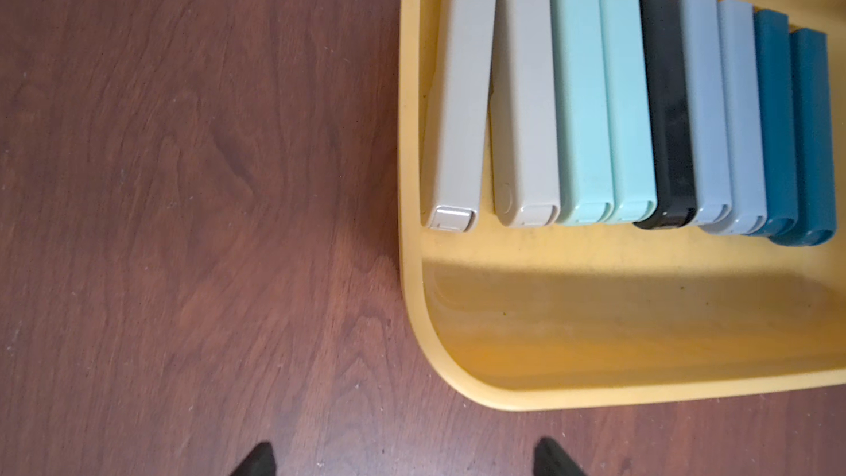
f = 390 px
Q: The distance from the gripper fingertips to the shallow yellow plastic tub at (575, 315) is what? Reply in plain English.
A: The shallow yellow plastic tub at (575, 315) lies roughly 6.7in from the fingertips.
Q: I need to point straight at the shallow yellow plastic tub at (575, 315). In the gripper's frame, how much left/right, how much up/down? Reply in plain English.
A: To center the shallow yellow plastic tub at (575, 315) on the tool axis, the gripper moves 3.9in right and 2.4in down.
